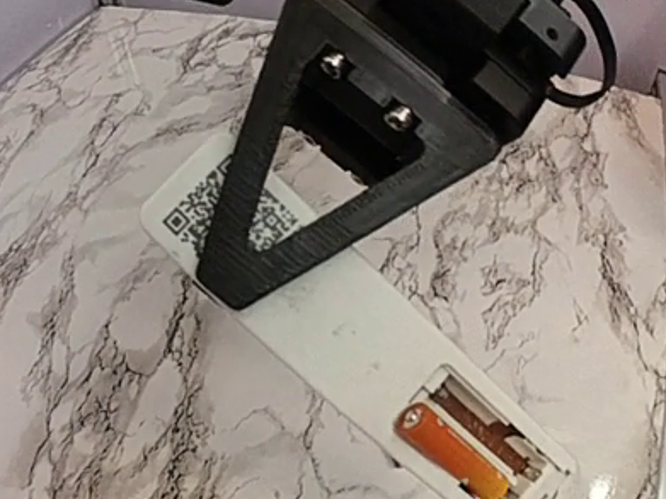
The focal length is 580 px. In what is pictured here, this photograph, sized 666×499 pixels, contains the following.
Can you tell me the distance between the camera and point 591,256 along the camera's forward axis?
0.384 meters

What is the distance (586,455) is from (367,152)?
233 mm

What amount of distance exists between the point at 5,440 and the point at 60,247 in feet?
0.526

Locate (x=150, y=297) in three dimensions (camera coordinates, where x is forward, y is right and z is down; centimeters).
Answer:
(38.2, -12.5, 3.3)

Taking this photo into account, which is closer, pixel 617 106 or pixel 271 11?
pixel 617 106

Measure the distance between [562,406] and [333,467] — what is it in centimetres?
13.9

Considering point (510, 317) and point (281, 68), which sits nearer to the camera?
point (281, 68)

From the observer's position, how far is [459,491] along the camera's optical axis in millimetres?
154

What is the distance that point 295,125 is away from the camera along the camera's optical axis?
0.180 meters

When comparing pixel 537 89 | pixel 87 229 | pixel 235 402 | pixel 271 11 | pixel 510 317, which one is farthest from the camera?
pixel 271 11

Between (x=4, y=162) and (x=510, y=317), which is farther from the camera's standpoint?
(x=4, y=162)

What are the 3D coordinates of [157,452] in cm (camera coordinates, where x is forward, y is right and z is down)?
(31.0, -10.2, 11.8)

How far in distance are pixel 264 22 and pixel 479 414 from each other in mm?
565

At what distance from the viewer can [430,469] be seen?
0.152m

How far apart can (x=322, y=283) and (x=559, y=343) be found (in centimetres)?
24.6

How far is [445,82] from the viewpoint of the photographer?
0.136 m

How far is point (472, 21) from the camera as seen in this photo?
12.1 cm

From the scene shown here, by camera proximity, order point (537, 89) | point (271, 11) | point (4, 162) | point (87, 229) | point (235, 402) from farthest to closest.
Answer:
point (271, 11)
point (4, 162)
point (87, 229)
point (235, 402)
point (537, 89)

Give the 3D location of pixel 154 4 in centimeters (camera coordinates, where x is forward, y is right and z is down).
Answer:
(73.0, -25.1, -34.2)

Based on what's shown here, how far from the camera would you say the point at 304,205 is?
150 millimetres

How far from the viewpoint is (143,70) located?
0.572m

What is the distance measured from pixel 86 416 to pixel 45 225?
7.18 inches

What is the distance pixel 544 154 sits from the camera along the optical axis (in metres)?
0.455
